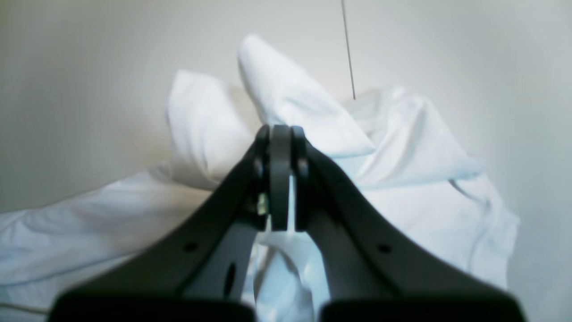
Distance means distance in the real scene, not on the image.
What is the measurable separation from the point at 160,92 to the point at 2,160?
0.21 metres

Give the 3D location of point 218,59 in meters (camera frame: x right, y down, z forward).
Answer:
(-0.071, -0.106, 0.256)

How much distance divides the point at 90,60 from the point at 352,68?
288 millimetres

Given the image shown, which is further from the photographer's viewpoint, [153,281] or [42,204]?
[42,204]

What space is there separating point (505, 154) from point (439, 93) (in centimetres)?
8.0

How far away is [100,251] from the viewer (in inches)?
10.03

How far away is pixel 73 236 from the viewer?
259mm

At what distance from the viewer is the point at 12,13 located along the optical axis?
290 mm

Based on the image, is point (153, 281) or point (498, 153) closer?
point (153, 281)

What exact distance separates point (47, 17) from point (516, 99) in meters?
0.51

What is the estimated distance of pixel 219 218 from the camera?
0.07 meters

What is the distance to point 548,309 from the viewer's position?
0.683 feet

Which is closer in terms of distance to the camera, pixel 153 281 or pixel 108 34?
pixel 153 281

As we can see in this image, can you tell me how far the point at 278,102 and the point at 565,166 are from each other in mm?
268

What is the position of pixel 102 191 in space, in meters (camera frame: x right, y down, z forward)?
(-0.199, 0.033, 0.262)

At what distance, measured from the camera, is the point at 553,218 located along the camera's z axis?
8.34 inches

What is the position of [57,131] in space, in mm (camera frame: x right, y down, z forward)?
(-259, -33, 273)

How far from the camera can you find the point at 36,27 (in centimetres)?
28.5

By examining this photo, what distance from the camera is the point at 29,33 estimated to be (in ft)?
0.94

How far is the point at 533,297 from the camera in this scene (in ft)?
0.69

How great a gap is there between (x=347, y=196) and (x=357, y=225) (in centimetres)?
1.3
